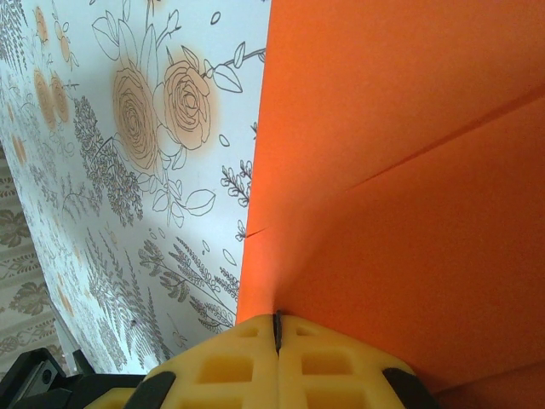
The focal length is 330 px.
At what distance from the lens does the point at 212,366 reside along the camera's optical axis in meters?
0.07

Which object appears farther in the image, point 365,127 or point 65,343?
point 65,343

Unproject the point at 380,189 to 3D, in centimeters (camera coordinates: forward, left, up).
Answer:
(6.0, -1.9, 0.3)

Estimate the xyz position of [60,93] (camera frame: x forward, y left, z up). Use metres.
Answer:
(0.195, 0.127, 0.066)

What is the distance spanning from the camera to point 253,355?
69 mm

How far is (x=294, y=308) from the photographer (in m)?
0.09

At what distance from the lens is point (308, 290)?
0.08 metres

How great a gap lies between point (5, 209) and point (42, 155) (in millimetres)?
377

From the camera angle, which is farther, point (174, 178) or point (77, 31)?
point (77, 31)

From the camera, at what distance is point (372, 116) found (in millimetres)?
58

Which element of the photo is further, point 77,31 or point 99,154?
point 99,154

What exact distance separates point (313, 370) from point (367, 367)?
14mm

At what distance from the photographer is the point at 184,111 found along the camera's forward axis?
4.01 inches

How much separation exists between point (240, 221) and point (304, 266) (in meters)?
0.03

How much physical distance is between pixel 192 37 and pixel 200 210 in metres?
0.05

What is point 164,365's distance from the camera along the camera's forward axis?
0.212 feet

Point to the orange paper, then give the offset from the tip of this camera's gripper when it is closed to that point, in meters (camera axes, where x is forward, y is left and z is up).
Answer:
[401, 197], offset (-0.036, -0.021, 0.037)

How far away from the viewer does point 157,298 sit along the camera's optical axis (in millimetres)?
167
